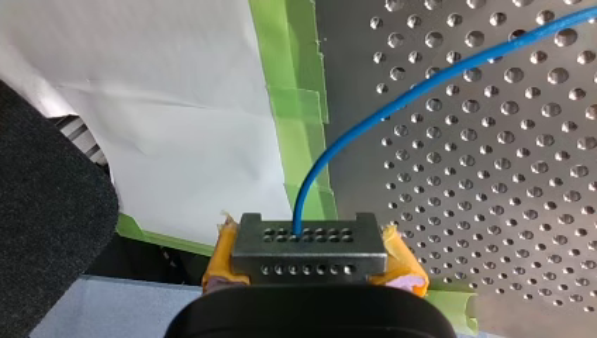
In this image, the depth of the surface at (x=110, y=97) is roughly 0.404 metres.
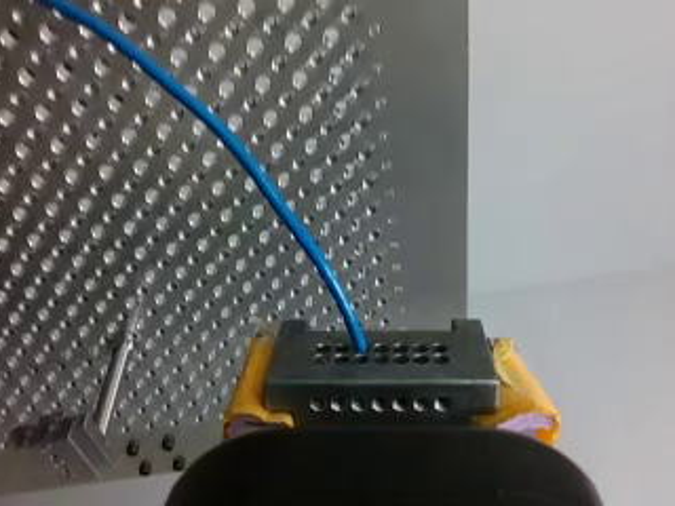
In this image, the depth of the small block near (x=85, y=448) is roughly 0.361 metres.
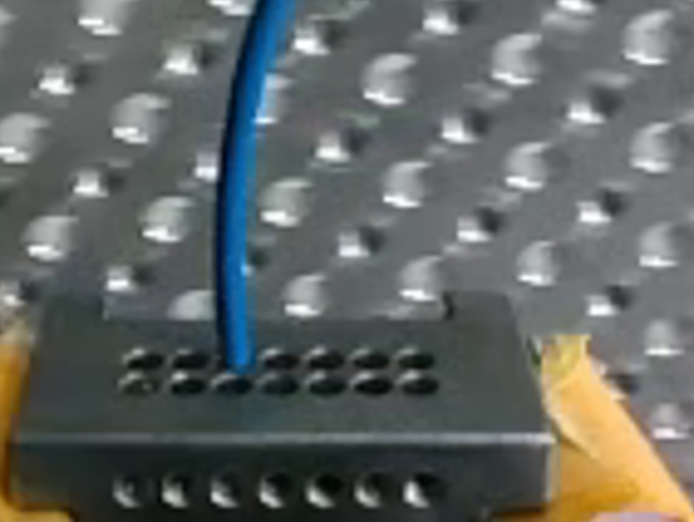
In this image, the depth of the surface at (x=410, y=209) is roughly 0.244 metres.
